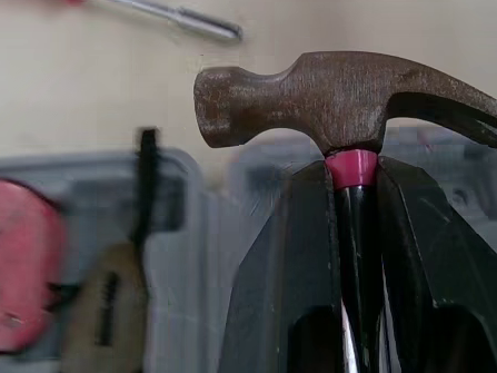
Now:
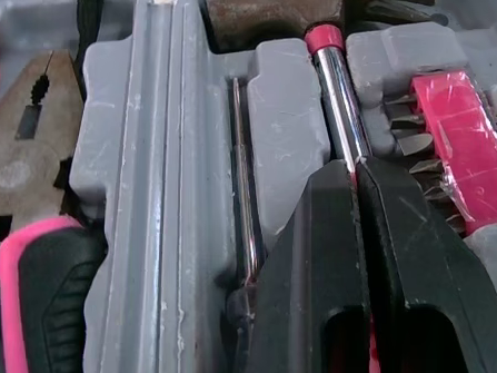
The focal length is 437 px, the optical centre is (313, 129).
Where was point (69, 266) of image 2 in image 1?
out of view
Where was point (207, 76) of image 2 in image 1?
hidden
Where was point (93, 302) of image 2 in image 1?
out of view
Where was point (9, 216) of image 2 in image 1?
out of view
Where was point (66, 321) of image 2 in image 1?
out of view
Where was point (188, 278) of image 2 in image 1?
out of view
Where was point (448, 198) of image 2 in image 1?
out of view
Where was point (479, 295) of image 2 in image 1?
on the gripper
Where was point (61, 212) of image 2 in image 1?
out of view
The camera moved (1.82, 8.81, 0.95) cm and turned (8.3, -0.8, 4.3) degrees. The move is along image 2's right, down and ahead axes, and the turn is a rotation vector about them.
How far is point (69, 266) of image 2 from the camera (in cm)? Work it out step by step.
Same point in image 1: out of view, so can't triangulate
Depth: about 9.5 cm
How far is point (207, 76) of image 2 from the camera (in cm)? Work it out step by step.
Same point in image 1: hidden, so can't triangulate
Depth: about 12.9 cm
